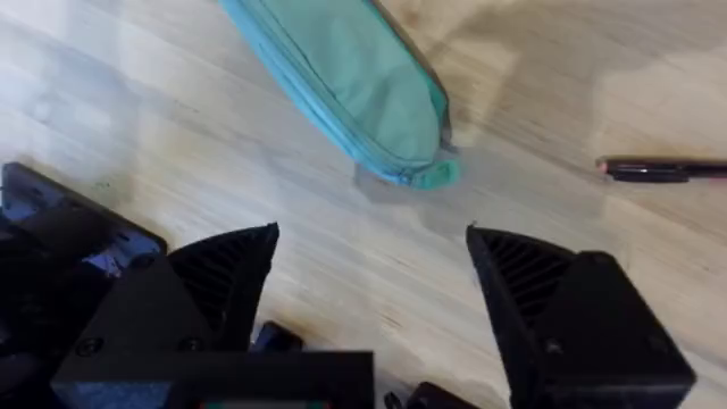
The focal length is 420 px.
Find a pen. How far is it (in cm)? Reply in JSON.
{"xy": [637, 169], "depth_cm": 29.2}
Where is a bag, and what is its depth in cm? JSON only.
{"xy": [329, 47], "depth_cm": 25.0}
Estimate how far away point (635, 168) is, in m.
0.292
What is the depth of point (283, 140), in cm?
36.3
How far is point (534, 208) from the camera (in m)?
0.329
